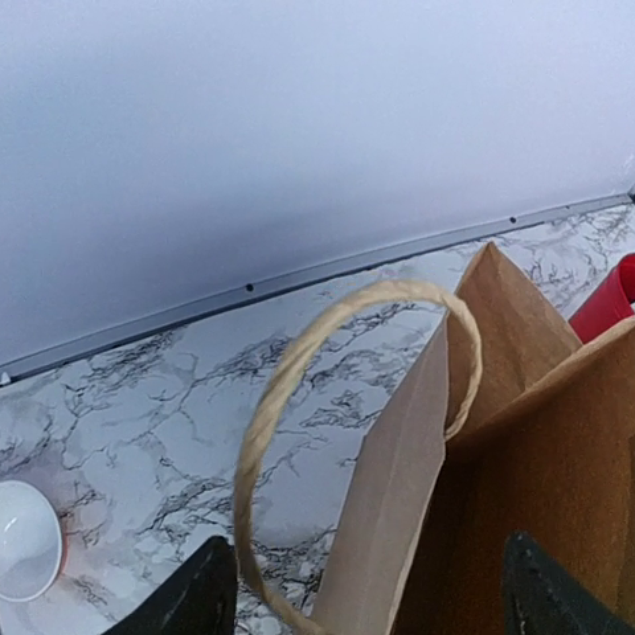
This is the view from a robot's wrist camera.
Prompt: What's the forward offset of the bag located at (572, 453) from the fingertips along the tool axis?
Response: 12.5 cm

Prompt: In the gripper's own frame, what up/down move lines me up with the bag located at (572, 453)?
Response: Down 8.2 cm

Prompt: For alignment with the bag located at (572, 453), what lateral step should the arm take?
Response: Right 12.3 cm

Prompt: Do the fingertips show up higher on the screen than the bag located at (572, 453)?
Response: No

